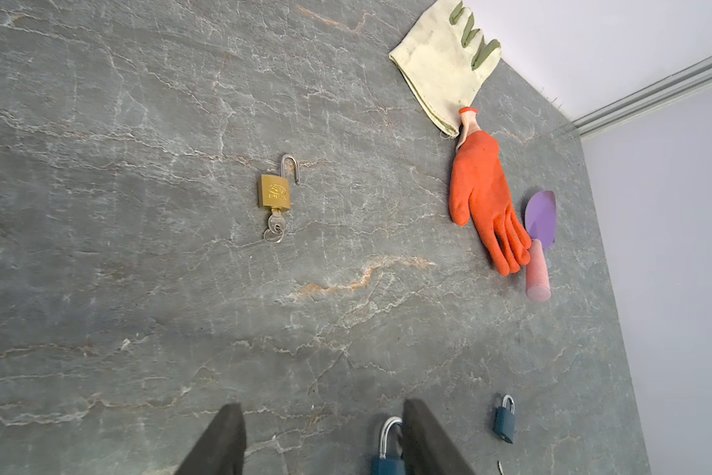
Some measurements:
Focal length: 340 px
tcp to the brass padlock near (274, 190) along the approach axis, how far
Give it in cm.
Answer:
18.9 cm.
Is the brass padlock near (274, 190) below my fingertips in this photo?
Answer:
No.
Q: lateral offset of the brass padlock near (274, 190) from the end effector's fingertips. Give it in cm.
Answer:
Left 3.0 cm.
